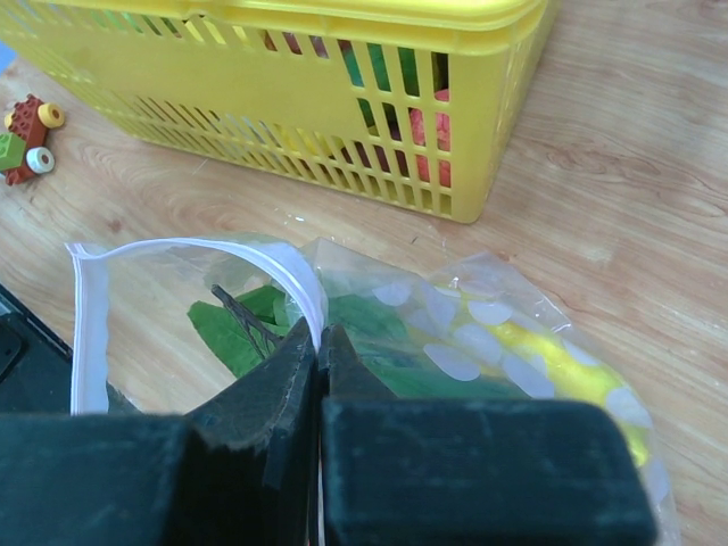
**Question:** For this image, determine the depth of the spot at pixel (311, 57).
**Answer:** 24.4 centimeters.

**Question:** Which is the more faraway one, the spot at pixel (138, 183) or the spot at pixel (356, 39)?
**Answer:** The spot at pixel (138, 183).

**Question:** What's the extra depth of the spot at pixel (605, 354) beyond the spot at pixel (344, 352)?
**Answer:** 22.7 centimeters.

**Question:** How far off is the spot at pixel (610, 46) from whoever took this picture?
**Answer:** 43.3 centimeters.

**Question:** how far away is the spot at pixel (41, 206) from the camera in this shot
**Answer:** 51.3 centimeters.

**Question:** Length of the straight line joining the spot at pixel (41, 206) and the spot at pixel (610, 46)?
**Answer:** 58.7 centimeters.

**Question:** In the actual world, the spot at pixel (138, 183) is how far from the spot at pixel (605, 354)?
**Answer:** 45.3 centimeters.

